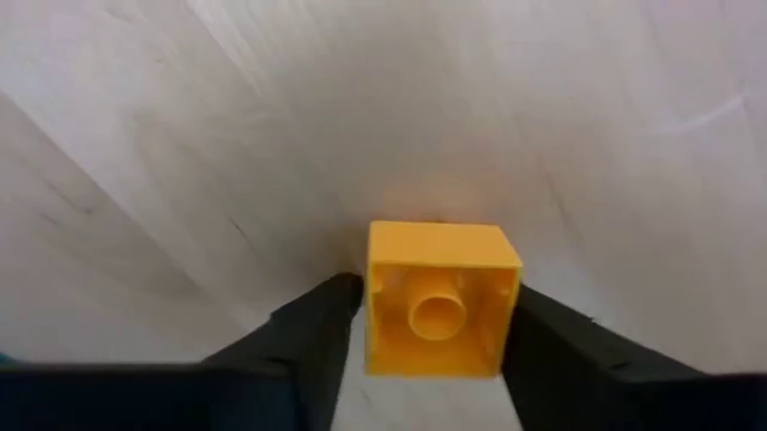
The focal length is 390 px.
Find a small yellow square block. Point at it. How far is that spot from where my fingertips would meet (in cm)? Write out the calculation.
Where the fingertips would meet: pixel (422, 283), depth ≈ 10.9 cm
Small yellow square block: pixel (444, 277), depth ≈ 7.9 cm
Forward = object depth − fingertip depth = 7.9 − 10.9 = -3.0 cm
Right of the fingertips ≈ 0.2 cm
Down from the fingertips ≈ -0.6 cm
Total distance = √(forward² + right² + down²) = √((-3.0)² + 0.2² + (-0.6)²) = 3.1 cm
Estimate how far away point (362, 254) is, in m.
0.097
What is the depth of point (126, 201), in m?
0.090
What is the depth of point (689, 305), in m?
0.104
